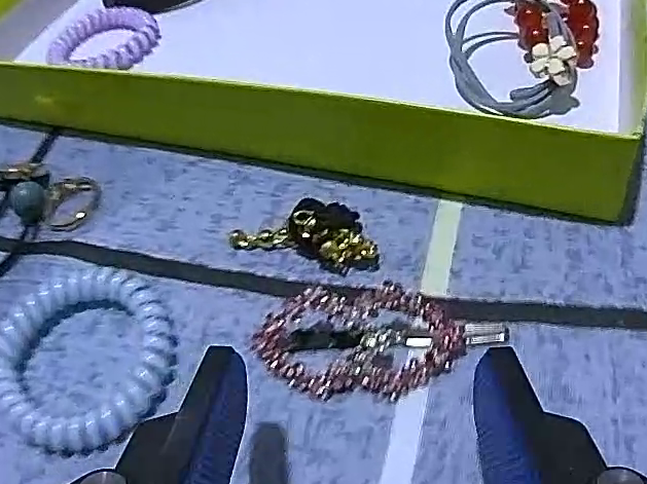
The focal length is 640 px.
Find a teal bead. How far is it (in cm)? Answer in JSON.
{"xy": [26, 196], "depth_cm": 19.3}
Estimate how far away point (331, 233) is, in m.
0.17
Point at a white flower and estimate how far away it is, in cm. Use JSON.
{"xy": [551, 62], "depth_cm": 19.6}
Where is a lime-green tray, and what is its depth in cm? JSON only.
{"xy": [540, 163], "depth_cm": 16.4}
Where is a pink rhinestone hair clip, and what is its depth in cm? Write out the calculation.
Location: (346, 326)
Endpoints: (252, 341), (505, 341)
Apparent size = 505 - 252 = 253 px
Real size: about 6.3 cm
Depth = focal length * real size / apparent size = 640 * 6.3 / 253 = 15.9 cm
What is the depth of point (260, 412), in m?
0.14
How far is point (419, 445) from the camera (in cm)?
13.4
